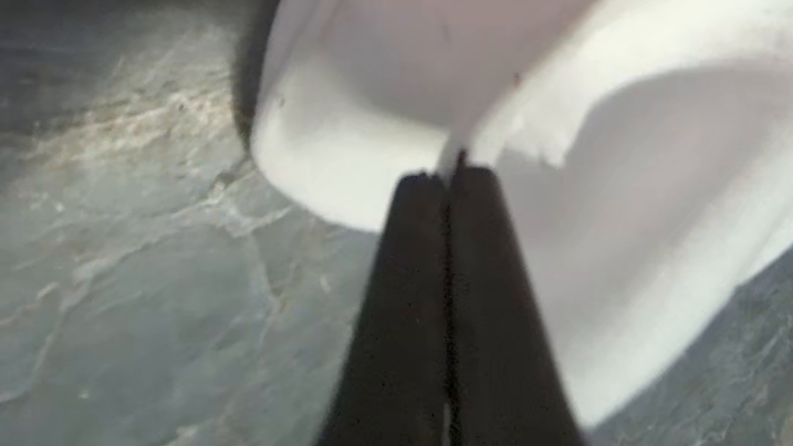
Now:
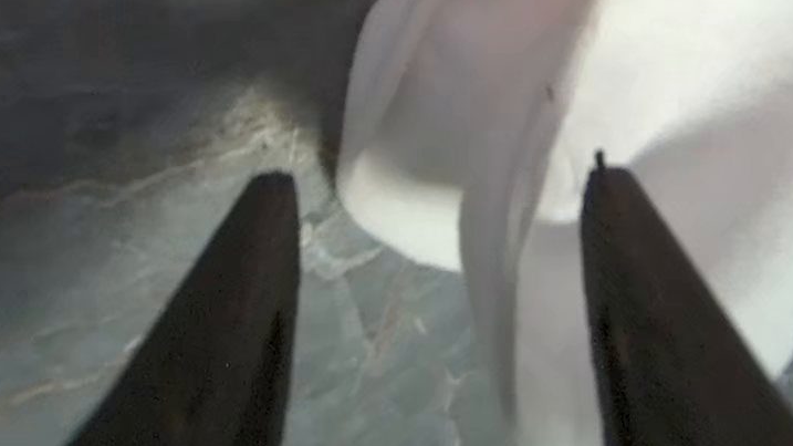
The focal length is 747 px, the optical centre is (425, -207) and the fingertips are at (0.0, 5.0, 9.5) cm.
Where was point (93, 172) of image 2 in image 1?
[14, 124]
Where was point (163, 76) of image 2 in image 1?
[85, 37]
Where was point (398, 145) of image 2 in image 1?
[312, 112]
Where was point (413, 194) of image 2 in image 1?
[327, 158]
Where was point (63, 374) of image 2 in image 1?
out of view
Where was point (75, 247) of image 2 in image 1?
out of view
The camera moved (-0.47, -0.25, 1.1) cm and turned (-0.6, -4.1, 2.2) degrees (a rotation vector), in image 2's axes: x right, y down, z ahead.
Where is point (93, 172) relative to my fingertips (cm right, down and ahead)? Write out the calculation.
Match in image 1: (14, 124)
Lens distortion: small
Without the rotation = (14, 124) rotated by (0.6, 4.1, -2.2) degrees = (95, 117)
Disparity in y = 117 - 172 = -55 px
Pixels from centre = 117 - (-207) = 324 px
Depth = (focal length * move down - pixels from centre * move ahead) / disparity = (747 * (-0.25) - 324 * 1.1) / (-55) = (-186.75 - 356.4) / (-55) = -543.15 / (-55) = 9.9 cm
Right of the camera ≈ -4.4 cm
Down from the camera ≈ 4.7 cm
From the fingertips = (right, down, depth) - fingertips = (-4.4, 4.7, 9.9) - (0.0, 5.0, 9.5) = (-4.4, -0.3, 0.4) cm
Between the fingers? maybe
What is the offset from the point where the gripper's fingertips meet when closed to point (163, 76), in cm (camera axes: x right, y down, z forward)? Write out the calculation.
Match in image 1: (85, 37)
Lens distortion: small
Without the rotation = (85, 37) rotated by (0.6, 4.1, -2.2) degrees = (158, 33)
Disparity in y = 33 - 76 = -43 px
Pixels from centre = 33 - (-207) = 240 px
Depth = (focal length * move down - pixels from centre * move ahead) / disparity = (747 * (-0.25) - 240 * 1.1) / (-43) = (-186.75 - 264) / (-43) = -450.75 / (-43) = 10.5 cm
Right of the camera ≈ -3.7 cm
Down from the camera ≈ 3.7 cm
From the fingertips = (right, down, depth) - fingertips = (-3.7, 3.7, 10.5) - (0.0, 5.0, 9.5) = (-3.7, -1.3, 1.0) cm
Between the fingers? maybe
